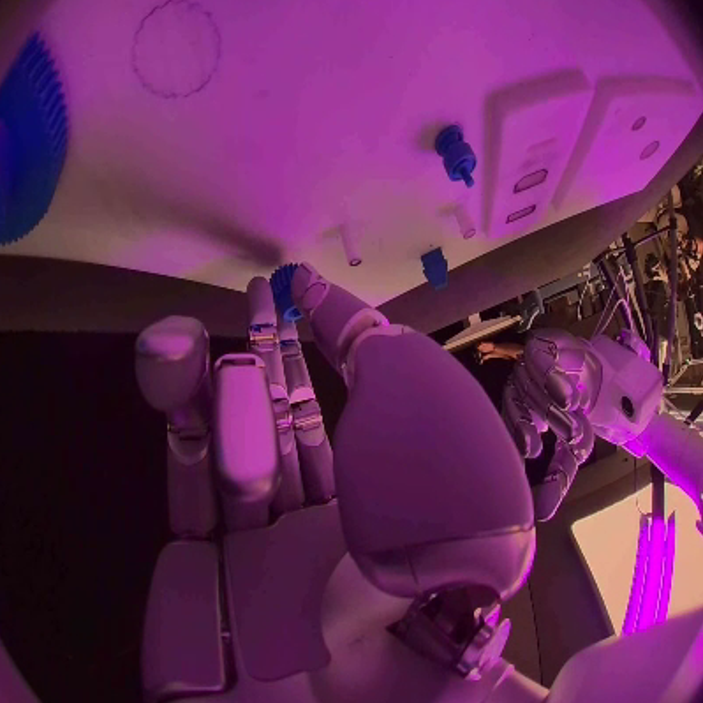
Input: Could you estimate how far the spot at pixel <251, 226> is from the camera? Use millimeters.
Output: 101 mm
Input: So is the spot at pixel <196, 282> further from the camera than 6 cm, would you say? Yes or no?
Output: Yes
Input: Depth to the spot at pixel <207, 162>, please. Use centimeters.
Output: 6.4 cm
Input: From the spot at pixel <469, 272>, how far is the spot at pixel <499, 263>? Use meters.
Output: 0.045 m
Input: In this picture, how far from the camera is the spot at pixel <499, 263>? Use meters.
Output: 0.258 m
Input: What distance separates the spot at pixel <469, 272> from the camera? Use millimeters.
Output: 261 mm
